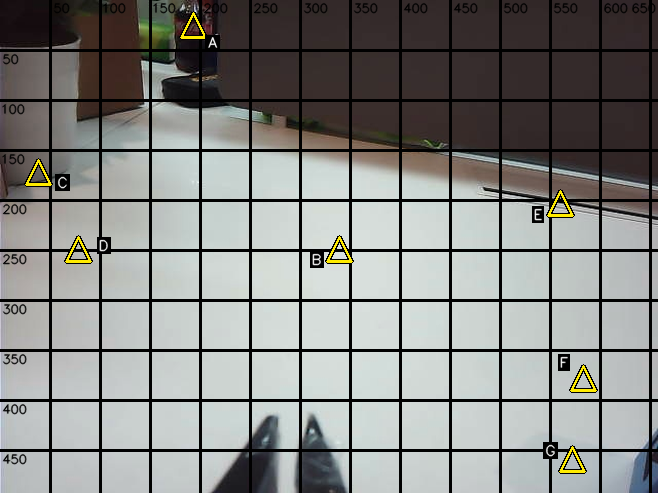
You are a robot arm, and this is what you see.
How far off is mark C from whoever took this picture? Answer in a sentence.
I'd estimate 50.1 cm.
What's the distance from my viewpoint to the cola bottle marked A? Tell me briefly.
Roughly 93.7 cm.
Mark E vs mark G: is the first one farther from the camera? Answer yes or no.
Yes
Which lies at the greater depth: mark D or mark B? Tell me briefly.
Mark B, I'd say.
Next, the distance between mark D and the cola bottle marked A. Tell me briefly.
roughly 69.2 cm
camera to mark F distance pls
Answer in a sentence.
It's roughly 36.1 cm from the lens.
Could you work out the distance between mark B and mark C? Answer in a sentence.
That's roughly 33.3 cm.
